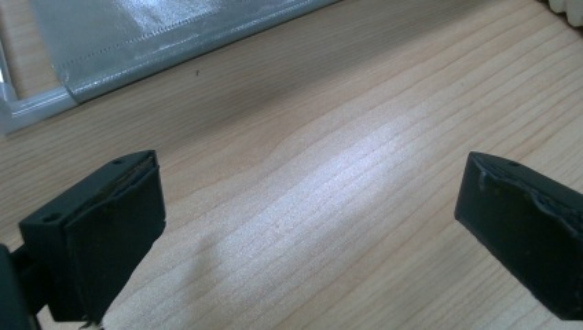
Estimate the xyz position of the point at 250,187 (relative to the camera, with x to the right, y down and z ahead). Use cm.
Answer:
(-1.8, 1.0, 13.6)

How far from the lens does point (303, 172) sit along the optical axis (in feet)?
0.460

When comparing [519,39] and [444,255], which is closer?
[444,255]

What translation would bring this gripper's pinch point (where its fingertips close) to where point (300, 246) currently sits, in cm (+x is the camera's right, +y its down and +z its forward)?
(-0.6, 3.2, 1.2)

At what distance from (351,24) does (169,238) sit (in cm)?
16.7

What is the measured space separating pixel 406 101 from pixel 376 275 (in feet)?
0.313

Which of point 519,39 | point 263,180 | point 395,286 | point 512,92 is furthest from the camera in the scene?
point 519,39

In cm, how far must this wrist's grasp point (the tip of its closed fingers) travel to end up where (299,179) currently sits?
2.8

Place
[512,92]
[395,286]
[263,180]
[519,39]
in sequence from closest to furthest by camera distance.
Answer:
[395,286], [263,180], [512,92], [519,39]

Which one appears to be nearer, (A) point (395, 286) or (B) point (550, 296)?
(B) point (550, 296)

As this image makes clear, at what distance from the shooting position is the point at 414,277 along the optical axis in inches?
4.66

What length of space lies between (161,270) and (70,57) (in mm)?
138

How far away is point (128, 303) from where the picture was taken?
0.365ft

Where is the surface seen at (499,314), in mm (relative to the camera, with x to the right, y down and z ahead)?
(79, 57, 113)

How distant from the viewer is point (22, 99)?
154mm

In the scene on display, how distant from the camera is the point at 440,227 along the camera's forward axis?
0.422 ft

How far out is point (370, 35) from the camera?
0.620ft

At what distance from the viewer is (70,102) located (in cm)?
15.3

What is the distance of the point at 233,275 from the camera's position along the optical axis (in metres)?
0.117

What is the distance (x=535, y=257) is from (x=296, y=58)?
148 mm

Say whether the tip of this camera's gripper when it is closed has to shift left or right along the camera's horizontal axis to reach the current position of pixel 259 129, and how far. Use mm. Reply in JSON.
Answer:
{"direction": "left", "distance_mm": 26}

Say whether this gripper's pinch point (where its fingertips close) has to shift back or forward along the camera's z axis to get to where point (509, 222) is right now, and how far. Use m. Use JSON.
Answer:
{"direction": "back", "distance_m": 0.039}

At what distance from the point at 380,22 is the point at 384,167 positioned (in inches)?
4.30

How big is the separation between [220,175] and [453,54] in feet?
0.515

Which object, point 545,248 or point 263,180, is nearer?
point 545,248

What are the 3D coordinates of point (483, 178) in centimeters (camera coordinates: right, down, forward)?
(5.1, 0.3, 7.8)

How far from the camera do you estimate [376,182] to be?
0.454 ft
